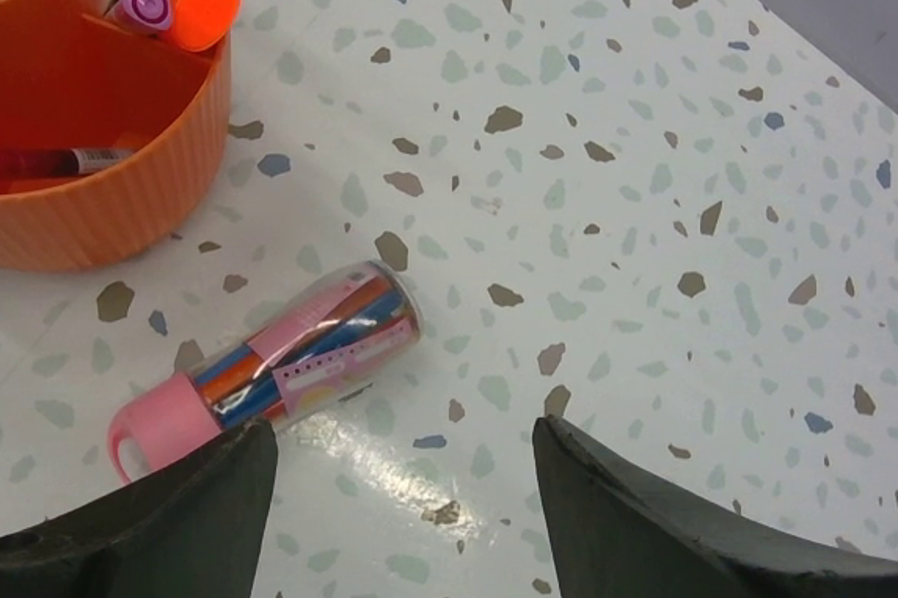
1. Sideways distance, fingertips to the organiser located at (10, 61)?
Left: 118 millimeters.
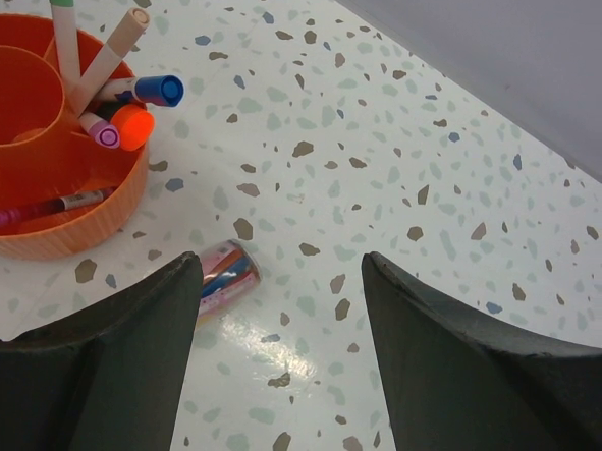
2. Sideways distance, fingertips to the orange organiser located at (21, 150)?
Left: 139 millimeters.
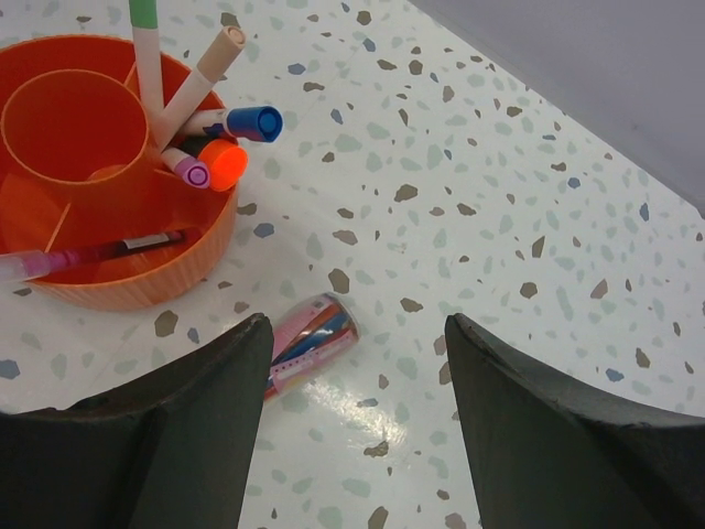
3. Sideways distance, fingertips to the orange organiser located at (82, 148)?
Left: 162 millimeters.
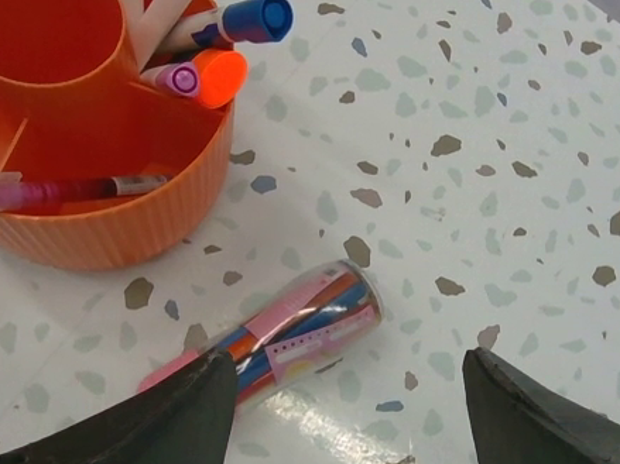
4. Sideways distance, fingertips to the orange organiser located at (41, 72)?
Left: 147 millimeters.
